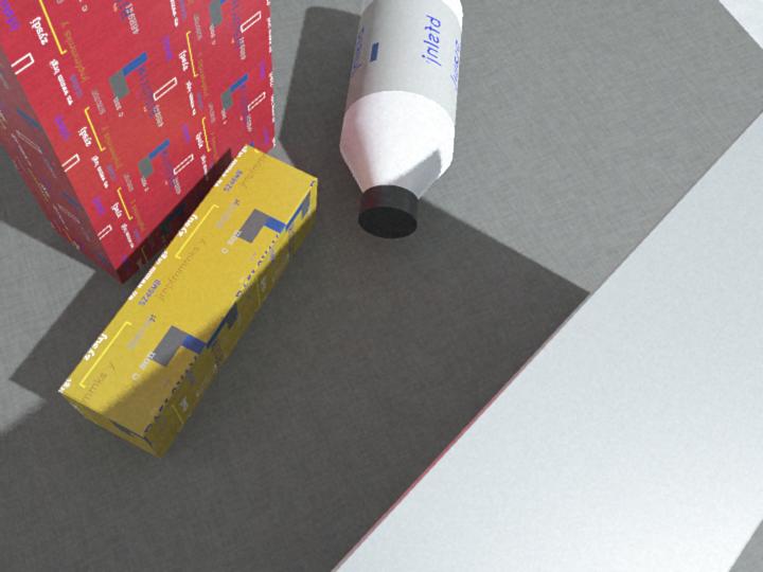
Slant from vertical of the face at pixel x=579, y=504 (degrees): 90
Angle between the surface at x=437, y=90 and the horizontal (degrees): 32
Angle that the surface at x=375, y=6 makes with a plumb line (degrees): 43
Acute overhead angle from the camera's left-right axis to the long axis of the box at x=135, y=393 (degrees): 64
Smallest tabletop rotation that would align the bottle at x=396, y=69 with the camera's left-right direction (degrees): 84
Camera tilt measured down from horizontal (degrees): 63
